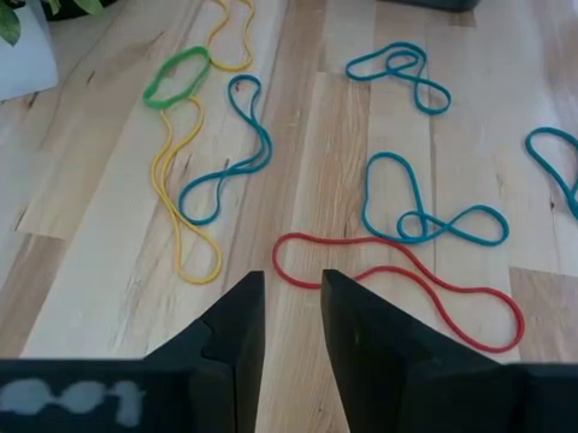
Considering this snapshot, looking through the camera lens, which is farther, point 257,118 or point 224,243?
point 257,118

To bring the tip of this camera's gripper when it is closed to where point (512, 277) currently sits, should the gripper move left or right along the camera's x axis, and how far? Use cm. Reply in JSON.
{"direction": "right", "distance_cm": 12.9}

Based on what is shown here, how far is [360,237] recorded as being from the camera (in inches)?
9.63

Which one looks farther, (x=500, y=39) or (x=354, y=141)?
(x=500, y=39)

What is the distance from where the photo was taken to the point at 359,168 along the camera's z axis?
27.1 cm

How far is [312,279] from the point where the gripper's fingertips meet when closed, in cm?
12.1

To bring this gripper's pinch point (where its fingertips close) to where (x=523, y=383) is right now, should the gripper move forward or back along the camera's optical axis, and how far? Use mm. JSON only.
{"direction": "back", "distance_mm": 72}

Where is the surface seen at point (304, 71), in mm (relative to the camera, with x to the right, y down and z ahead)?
(12, -116, 315)

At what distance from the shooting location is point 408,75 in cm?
31.6

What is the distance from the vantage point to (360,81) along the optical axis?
313 mm

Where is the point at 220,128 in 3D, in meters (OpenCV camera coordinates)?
(-0.050, -0.064, 0.282)

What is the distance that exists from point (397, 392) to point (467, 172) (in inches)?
9.56

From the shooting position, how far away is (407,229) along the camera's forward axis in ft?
0.818

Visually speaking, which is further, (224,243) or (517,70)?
(517,70)

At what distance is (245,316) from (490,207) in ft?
0.764

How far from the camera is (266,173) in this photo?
265 millimetres

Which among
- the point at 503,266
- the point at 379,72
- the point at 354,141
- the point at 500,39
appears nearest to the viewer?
the point at 503,266

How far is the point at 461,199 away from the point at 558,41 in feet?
0.655

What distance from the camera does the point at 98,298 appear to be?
21.6 cm

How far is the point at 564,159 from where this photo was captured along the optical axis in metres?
0.284

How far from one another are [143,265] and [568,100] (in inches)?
13.17

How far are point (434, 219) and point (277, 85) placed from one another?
6.08 inches

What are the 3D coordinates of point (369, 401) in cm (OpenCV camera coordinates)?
(1.5, 3.4, 7.3)

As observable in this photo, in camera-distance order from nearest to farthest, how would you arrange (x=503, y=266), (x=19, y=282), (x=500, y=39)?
(x=19, y=282) < (x=503, y=266) < (x=500, y=39)

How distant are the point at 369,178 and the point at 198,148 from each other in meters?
0.120

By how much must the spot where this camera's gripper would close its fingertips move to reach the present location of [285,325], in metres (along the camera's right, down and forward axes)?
(-0.004, 0.040, 0.106)

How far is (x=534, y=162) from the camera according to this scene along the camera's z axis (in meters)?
0.281
